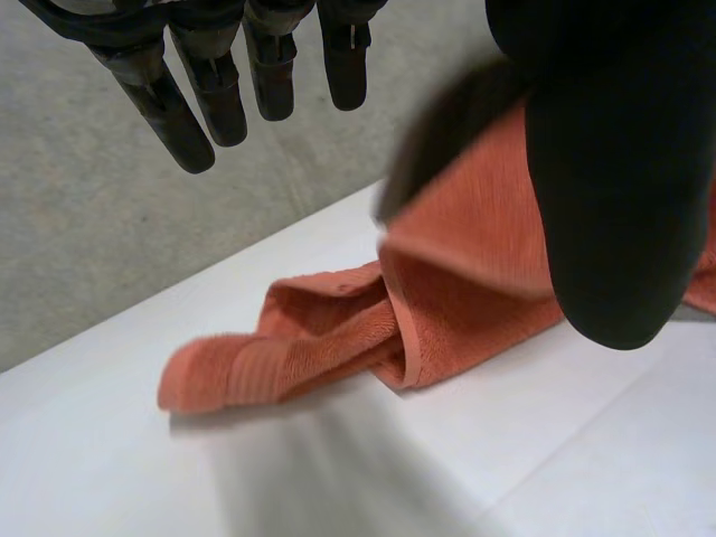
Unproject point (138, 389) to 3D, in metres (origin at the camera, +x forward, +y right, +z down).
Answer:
(0.395, -0.200, 0.107)

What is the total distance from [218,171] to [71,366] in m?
0.308

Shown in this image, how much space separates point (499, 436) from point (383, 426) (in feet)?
0.219

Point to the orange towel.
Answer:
[336, 324]

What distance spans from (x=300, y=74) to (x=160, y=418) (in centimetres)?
50.8

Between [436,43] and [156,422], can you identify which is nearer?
[156,422]

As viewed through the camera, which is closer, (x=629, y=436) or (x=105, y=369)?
(x=629, y=436)

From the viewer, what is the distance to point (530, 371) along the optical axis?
0.870 ft

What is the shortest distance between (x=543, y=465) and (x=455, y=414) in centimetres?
5.3

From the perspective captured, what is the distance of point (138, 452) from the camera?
1.039 ft

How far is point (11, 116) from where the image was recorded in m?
0.498

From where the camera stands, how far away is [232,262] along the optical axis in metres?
0.625

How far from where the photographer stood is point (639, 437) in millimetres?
217

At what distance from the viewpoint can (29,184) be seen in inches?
20.57

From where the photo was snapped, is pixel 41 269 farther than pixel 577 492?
Yes

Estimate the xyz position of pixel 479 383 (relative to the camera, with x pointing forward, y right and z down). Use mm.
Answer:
(268, 74, 68)

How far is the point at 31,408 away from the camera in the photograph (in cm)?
43.6

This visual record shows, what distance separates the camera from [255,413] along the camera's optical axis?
1.011 feet
